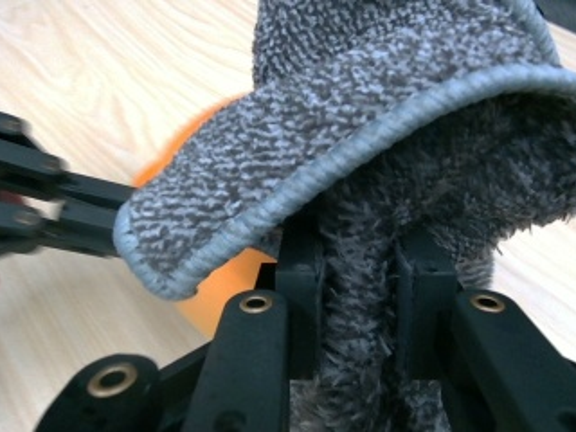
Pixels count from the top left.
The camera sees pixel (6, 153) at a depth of 0.163 meters.
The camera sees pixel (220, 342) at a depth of 0.063 meters.
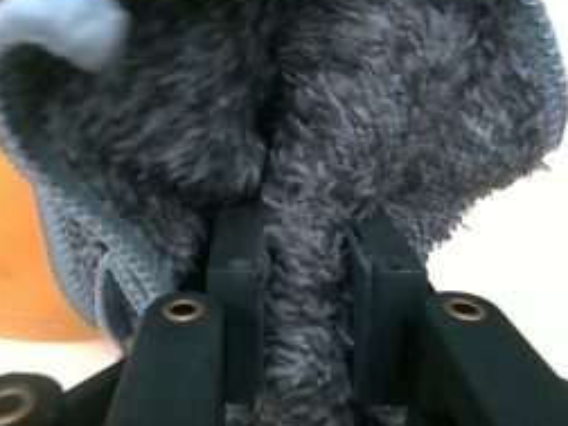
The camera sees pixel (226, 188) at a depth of 0.090 meters.
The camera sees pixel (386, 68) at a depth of 0.083 meters.
